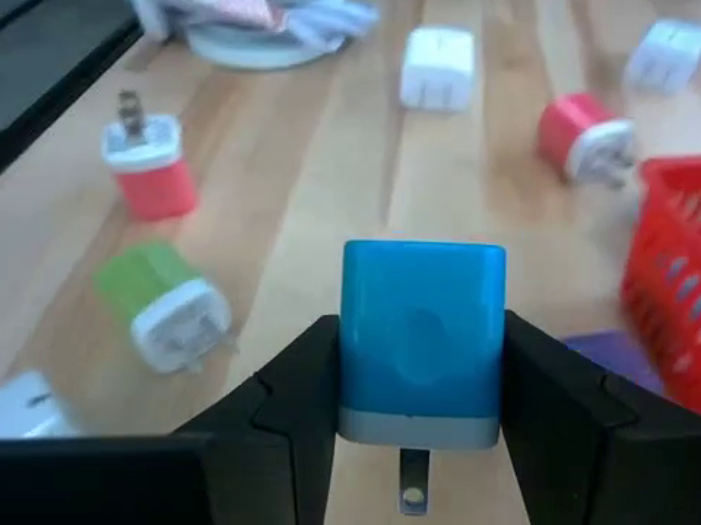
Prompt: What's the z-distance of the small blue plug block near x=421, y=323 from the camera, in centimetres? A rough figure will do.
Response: Maybe 9 cm.

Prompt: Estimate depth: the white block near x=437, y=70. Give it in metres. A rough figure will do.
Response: 0.26 m or so.

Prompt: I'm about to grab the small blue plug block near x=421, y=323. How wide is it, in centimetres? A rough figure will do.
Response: About 3 cm.

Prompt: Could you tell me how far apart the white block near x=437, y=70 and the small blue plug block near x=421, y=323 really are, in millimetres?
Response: Best guess: 205 mm.

